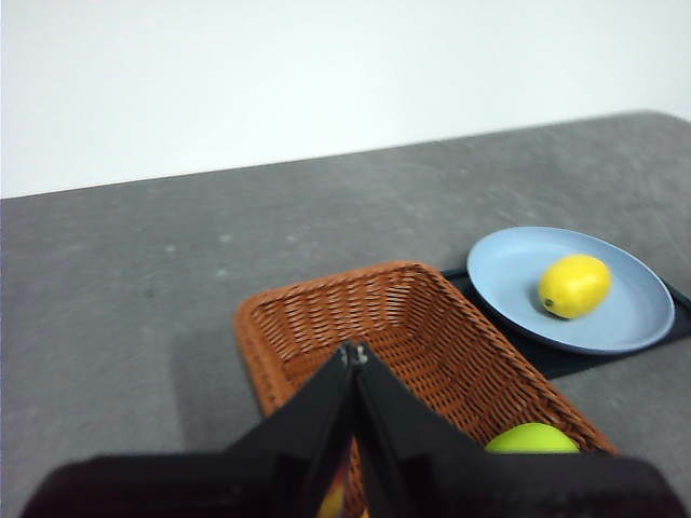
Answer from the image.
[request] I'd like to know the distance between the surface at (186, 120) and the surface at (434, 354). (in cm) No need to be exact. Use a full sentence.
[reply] From the surface at (186, 120) to the surface at (434, 354) it is 50 cm.
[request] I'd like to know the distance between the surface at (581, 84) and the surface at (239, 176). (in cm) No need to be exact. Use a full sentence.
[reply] From the surface at (581, 84) to the surface at (239, 176) it is 68 cm.
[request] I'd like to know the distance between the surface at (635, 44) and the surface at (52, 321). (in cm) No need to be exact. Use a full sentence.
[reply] From the surface at (635, 44) to the surface at (52, 321) it is 106 cm.
